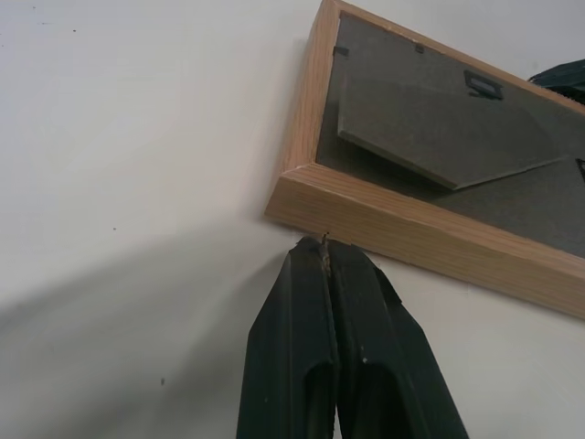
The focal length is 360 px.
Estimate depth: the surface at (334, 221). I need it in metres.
~0.104 m

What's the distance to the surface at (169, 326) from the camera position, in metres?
~0.092 m

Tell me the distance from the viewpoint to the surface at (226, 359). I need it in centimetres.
~9.2 cm

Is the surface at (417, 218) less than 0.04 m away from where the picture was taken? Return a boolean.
False

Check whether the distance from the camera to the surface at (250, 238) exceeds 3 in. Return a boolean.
True

